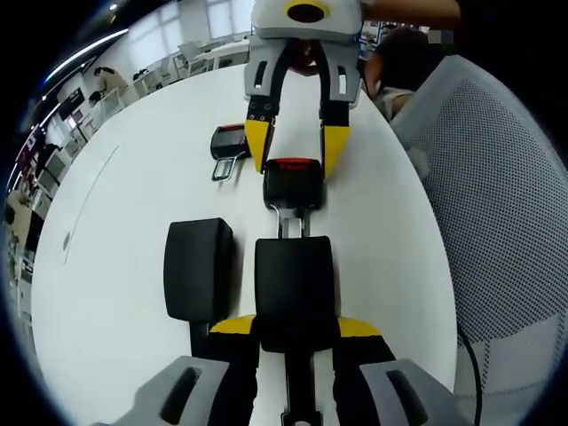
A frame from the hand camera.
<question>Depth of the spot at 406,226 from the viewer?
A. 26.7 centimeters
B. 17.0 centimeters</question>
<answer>B</answer>
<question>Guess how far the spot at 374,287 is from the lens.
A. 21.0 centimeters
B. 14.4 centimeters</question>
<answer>B</answer>
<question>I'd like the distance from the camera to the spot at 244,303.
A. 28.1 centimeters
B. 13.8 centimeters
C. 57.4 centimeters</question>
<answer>B</answer>
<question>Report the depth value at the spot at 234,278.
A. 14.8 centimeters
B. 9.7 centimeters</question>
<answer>A</answer>
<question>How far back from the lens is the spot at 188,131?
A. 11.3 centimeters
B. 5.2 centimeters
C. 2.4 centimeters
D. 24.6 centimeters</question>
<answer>D</answer>
